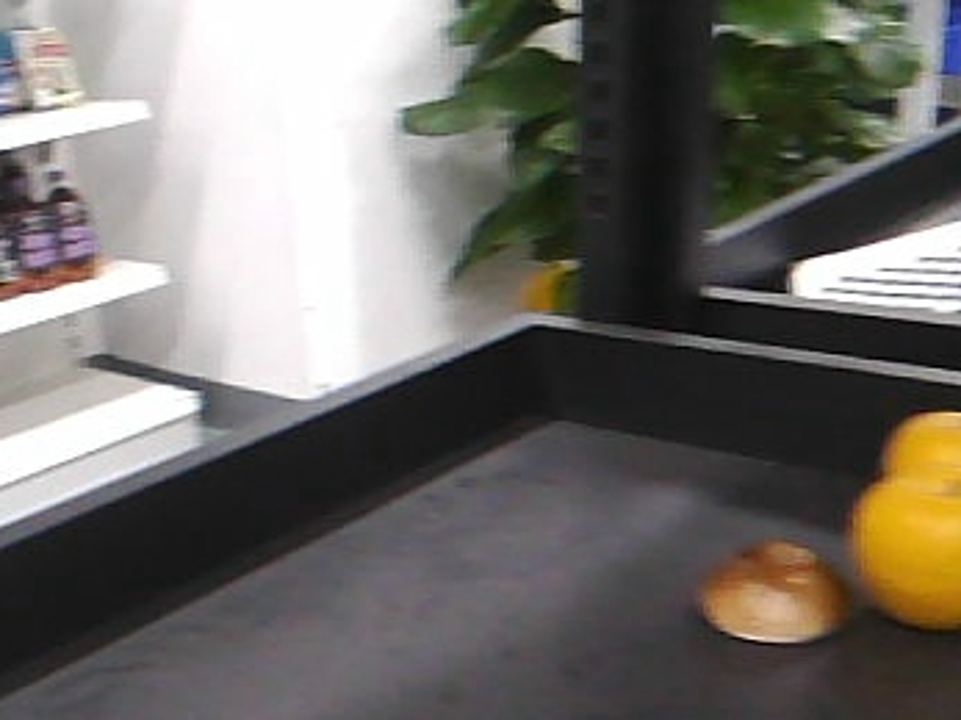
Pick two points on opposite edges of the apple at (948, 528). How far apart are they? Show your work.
Real span ~ 7.8 cm
Edges: (948, 469), (948, 627)
Apparent span = 627 - 469 = 158 px
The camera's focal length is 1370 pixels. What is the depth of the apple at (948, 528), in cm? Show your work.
Depth = focal length * real span / apparent span = 1370 * 7.8 / 158 = 67.6 cm
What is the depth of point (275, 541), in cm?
83.8
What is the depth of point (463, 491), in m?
0.89
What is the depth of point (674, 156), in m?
0.94
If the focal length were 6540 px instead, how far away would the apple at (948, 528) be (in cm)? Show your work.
Depth = focal length * real span / apparent span = 6540 * 7.8 / 158 = 322.9 cm
